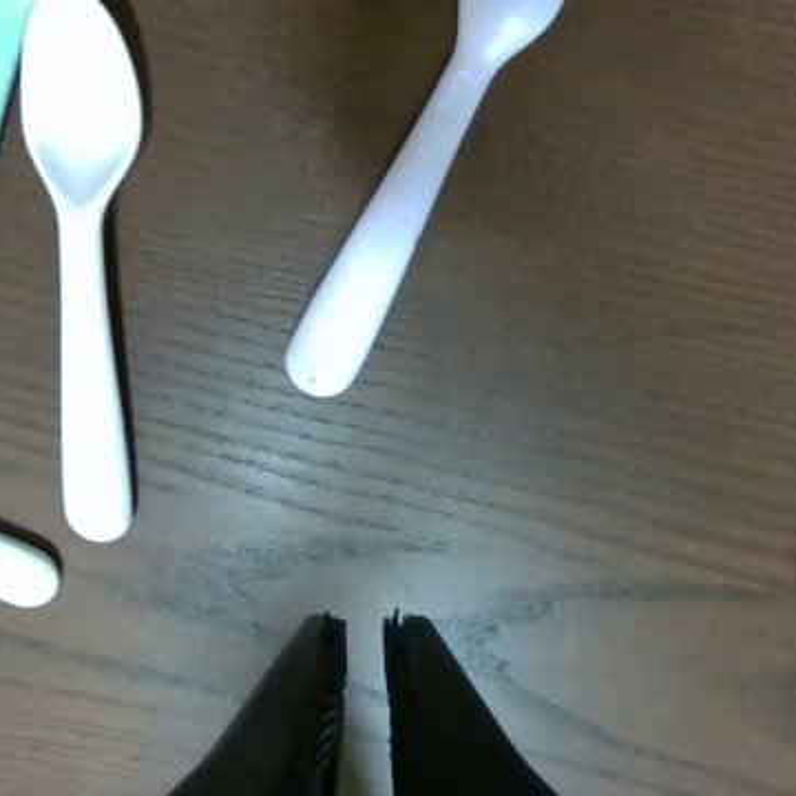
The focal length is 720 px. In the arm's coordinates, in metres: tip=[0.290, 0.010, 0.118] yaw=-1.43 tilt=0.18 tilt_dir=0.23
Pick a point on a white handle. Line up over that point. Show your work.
White handle: at (93, 421)
Spot straight below the gripper: (362, 390)
Gap right in the image ≈ -0.082 m
Gap up in the image ≈ -0.010 m
Image right, in the arm's axes = (cos(yaw), sin(yaw)) = (cos(-1.43), sin(-1.43)) = (0.140, -0.990)
Image up, in the arm's axes = (-sin(yaw), cos(yaw)) = (0.990, 0.140)
Move = gap right × image right + gap up × image up = -0.082 × (0.140, -0.990) + (-0.010) × (0.990, 0.140) = (-0.021, 0.080) m
Target = tip + move = (0.290, 0.010) + (-0.021, 0.080) = (0.269, 0.090) m
Distance to move = √((-0.021)² + 0.080²) = 0.083 m
Lined up already (within 0.02 m)? 0.083 ≥ 0.02, so no
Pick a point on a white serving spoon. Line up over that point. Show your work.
White serving spoon: at (343, 317)
Spot straight below the gripper: (362, 390)
Gap right in the image ≈ -0.006 m
Gap up in the image ≈ 0.023 m
Image right, in the arm's axes = (cos(yaw), sin(yaw)) = (cos(-1.43), sin(-1.43)) = (0.140, -0.990)
Image up, in the arm's axes = (-sin(yaw), cos(yaw)) = (0.990, 0.140)
Move = gap right × image right + gap up × image up = -0.006 × (0.140, -0.990) + 0.023 × (0.990, 0.140) = (0.022, 0.009) m
Target = tip + move = (0.290, 0.010) + (0.022, 0.009) = (0.312, 0.019) m
Distance to move = √(0.022² + 0.009²) = 0.024 m
Lined up already (within 0.02 m)? 0.024 ≥ 0.02, so no
